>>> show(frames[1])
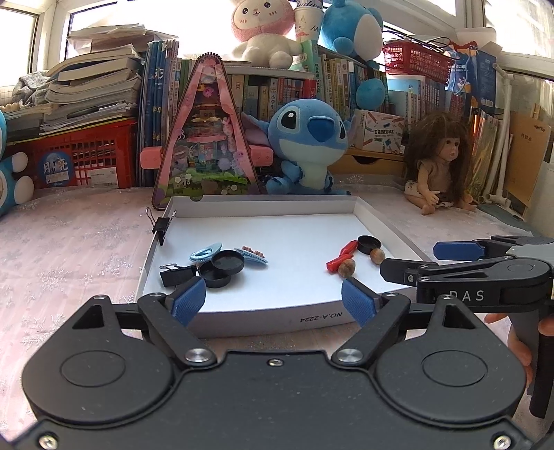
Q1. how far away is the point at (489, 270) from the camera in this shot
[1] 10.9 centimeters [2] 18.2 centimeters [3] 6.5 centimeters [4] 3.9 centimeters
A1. [1] 10.9 centimeters

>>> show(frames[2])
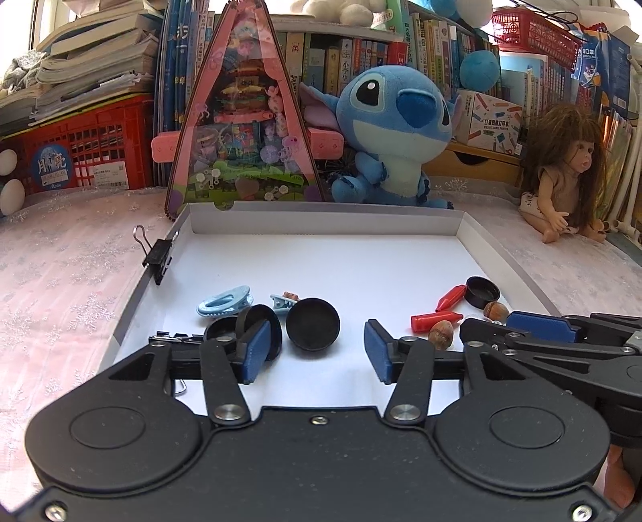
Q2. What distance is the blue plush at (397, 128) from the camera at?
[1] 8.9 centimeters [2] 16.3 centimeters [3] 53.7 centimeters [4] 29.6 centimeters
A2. [4] 29.6 centimeters

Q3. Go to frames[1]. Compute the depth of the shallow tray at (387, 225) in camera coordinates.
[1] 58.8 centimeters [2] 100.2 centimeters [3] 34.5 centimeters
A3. [3] 34.5 centimeters

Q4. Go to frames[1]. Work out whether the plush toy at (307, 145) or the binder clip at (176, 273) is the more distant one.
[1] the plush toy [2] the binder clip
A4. [1] the plush toy

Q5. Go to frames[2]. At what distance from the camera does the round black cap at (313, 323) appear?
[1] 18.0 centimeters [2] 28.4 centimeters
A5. [1] 18.0 centimeters

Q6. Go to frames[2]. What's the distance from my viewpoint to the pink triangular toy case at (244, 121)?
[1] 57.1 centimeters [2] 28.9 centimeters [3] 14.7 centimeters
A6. [2] 28.9 centimeters

